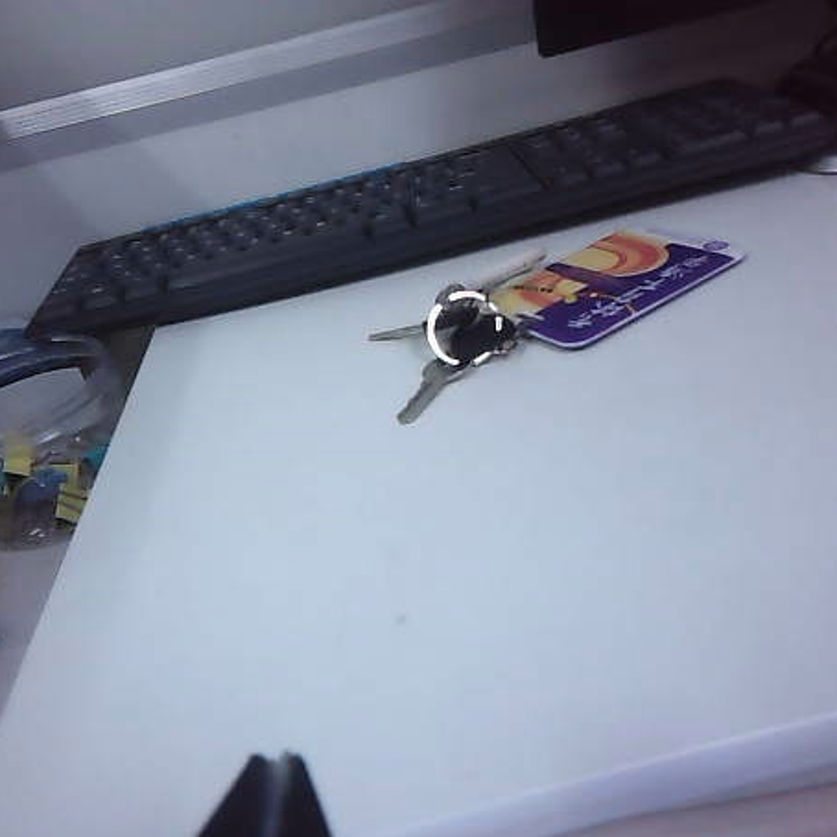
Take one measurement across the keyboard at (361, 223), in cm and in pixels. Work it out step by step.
Physical span: about 42.7 cm
Edge pixels: (39, 304), (815, 110)
Apparent span = sqrt((815 - 39)^2 + (304 - 110)^2) = 800 px
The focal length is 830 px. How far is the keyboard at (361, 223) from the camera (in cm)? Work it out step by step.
Distance from the camera = focal length * physical span / apparent span = 830 * 42.7 / 800 = 44.3 cm
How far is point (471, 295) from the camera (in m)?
0.356
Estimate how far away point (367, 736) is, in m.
0.210
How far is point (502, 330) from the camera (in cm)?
34.9
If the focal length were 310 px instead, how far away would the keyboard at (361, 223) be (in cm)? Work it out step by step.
Distance from the camera = focal length * physical span / apparent span = 310 * 42.7 / 800 = 16.5 cm
